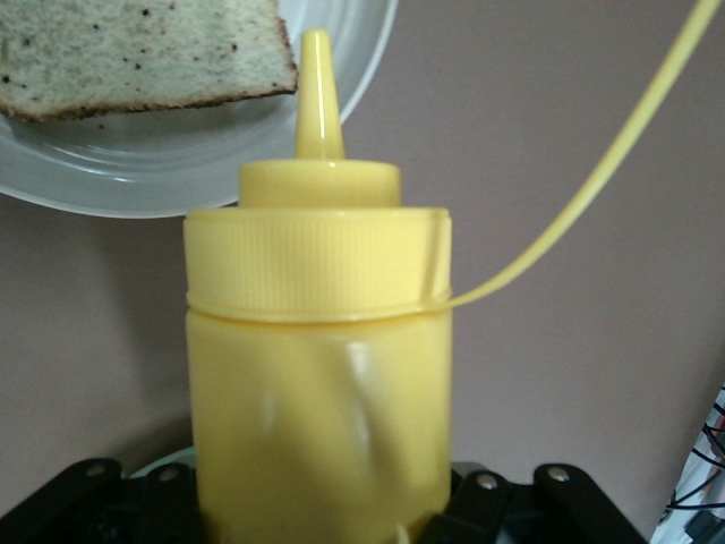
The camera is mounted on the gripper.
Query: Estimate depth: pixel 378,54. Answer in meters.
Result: 0.177 meters
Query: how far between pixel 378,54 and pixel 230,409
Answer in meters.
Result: 0.151 meters
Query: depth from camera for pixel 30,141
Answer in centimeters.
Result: 16.3 centimeters
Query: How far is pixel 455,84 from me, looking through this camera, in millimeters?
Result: 224 millimeters
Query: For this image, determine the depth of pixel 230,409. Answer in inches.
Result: 3.4 inches
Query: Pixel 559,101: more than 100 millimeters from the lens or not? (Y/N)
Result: Y
